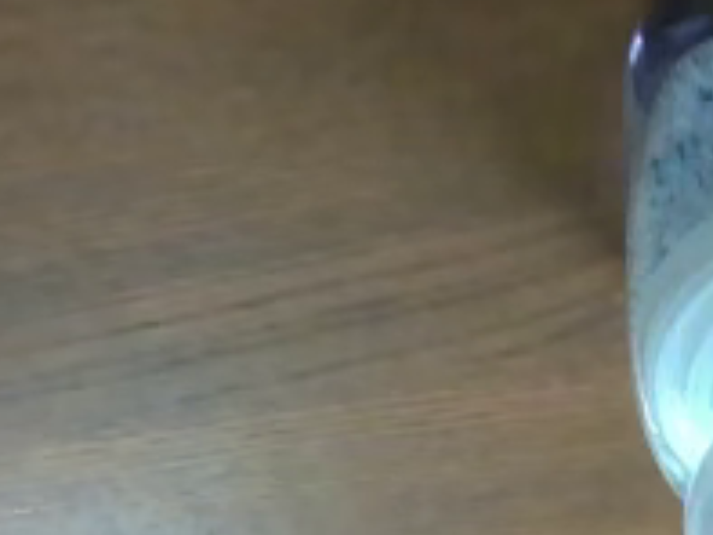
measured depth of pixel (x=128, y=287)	30.2 centimeters
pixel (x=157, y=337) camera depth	30.6 centimeters
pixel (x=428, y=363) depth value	29.3 centimeters
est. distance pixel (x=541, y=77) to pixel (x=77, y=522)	17.0 centimeters
